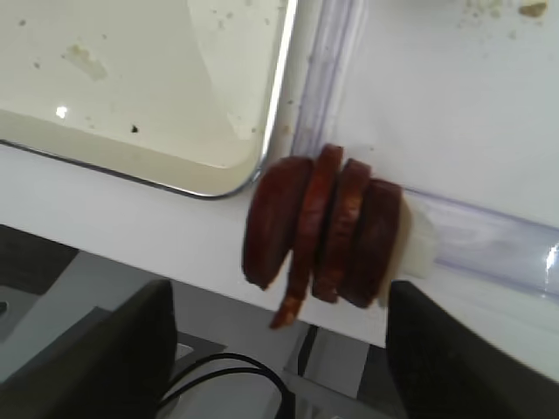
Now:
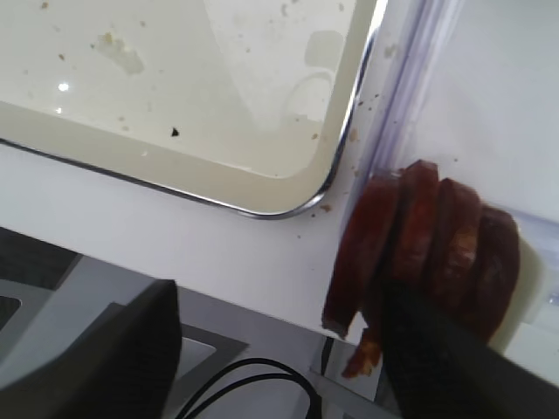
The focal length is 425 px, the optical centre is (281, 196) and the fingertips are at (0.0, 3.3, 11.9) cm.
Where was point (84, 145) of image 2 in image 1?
[54, 139]
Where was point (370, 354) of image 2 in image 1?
[292, 308]
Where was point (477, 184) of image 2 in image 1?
[389, 170]
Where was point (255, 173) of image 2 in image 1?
[204, 164]
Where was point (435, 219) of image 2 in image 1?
[332, 187]
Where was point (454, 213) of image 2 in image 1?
[347, 182]
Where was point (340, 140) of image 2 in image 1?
[270, 130]
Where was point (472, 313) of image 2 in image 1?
[362, 263]
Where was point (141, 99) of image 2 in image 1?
[104, 101]
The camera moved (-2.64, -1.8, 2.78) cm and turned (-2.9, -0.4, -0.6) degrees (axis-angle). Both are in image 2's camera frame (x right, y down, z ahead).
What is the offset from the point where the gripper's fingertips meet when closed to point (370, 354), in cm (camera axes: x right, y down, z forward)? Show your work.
In image 1: (292, 308)
Lens distortion: small
Corrected for the turn = (292, 308) rotated by (2.9, 0.4, 0.6) degrees = (294, 285)
Shift in x = 294 - 370 = -76 px
Pixels from centre = 294 - 281 = 13 px
Depth = (focal length × move right - pixels from centre × move ahead) / shift = (425 × (-2.64) - 13 × 2.78) / (-76) = (-1122 - 36.14) / (-76) = -1158.14 / (-76) = 15.2 cm
Right of the camera = (x - centre x) × depth / focal length = (370 - 281) × 15.2 / 425 = 3.2 cm
Down from the camera = (y - centre y) × depth / focal length = (354 - 196) × 15.2 / 425 = 5.7 cm
From the fingertips = (right, down, depth) - fingertips = (3.2, 5.7, 15.2) - (0.0, 3.3, 11.9) = (3.2, 2.4, 3.3) cm
Is that point where the fingertips would close? no
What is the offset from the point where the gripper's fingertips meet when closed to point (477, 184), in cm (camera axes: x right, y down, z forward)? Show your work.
In image 1: (389, 170)
Lens distortion: small
Corrected for the turn = (389, 170) rotated by (2.9, 0.4, 0.6) degrees = (393, 149)
Shift in x = 393 - 477 = -84 px
Pixels from centre = 393 - 281 = 112 px
Depth = (focal length × move right - pixels from centre × move ahead) / shift = (425 × (-2.64) - 112 × 2.78) / (-84) = (-1122 - 311.36) / (-84) = -1433.36 / (-84) = 17.1 cm
Right of the camera = (x - centre x) × depth / focal length = (477 - 281) × 17.1 / 425 = 7.9 cm
Down from the camera = (y - centre y) × depth / focal length = (184 - 196) × 17.1 / 425 = -0.5 cm
From the fingertips = (right, down, depth) - fingertips = (7.9, -0.5, 17.1) - (0.0, 3.3, 11.9) = (7.9, -3.8, 5.2) cm
Is that point where the fingertips would close? no
